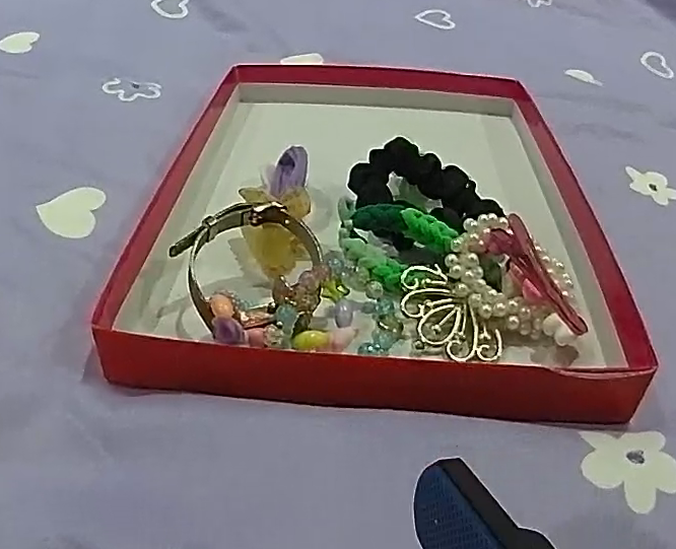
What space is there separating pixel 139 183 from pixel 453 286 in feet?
0.586

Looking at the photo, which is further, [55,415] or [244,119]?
[244,119]

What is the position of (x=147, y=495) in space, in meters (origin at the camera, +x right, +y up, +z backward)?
(-0.055, -0.067, -0.175)

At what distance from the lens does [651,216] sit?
36.2cm

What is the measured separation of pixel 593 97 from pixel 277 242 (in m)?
0.340

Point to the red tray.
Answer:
[370,383]

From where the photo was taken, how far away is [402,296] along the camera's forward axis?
0.272m

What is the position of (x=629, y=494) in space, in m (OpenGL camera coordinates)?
(0.099, -0.067, -0.179)

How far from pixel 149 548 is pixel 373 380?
0.300ft

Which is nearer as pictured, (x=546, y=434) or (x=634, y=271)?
(x=546, y=434)

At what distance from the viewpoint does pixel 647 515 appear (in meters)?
0.174

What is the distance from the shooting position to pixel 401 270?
0.276 meters

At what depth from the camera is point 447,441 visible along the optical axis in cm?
19.8

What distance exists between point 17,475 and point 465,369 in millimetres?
151

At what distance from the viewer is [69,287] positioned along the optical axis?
25.8cm

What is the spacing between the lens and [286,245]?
0.930 ft

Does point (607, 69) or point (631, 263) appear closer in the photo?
point (631, 263)

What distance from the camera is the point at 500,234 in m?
0.262
